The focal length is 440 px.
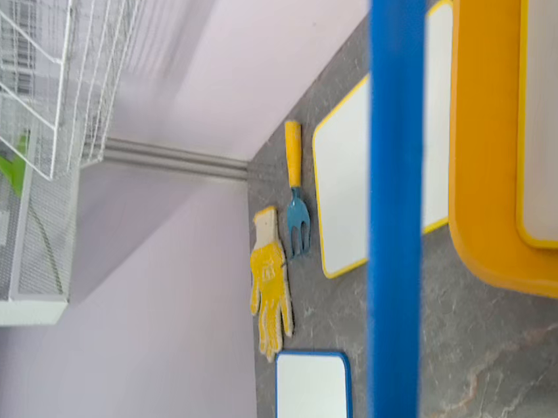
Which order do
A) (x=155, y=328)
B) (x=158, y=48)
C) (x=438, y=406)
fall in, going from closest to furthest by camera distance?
1. (x=438, y=406)
2. (x=158, y=48)
3. (x=155, y=328)

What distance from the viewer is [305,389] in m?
0.61

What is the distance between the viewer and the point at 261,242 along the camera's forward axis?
76.8 cm

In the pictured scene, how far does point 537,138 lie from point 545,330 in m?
0.14

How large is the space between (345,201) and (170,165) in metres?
0.44

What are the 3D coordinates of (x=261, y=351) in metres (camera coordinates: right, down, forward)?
(-0.020, 0.217, 0.748)

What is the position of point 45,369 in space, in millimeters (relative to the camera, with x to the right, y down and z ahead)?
(-324, 218, 739)

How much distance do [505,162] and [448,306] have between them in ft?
0.47

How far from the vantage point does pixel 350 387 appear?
51.6 centimetres

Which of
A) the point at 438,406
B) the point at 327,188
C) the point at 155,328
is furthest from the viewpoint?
the point at 155,328

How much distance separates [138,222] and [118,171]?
3.71 inches

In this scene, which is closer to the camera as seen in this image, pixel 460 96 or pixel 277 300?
pixel 460 96

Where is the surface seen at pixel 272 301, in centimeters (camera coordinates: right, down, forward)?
(-0.3, 13.7, 72.3)

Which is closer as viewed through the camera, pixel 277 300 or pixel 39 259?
pixel 39 259

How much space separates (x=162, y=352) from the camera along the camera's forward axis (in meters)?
0.80

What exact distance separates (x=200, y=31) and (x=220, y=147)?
279 millimetres

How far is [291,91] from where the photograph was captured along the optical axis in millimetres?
722

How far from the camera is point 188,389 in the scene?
785 mm

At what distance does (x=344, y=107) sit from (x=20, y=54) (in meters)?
0.40

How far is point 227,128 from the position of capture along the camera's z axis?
0.82 meters

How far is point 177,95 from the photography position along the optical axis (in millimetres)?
752

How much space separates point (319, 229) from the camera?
60.7 centimetres

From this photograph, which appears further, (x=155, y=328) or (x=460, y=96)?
(x=155, y=328)
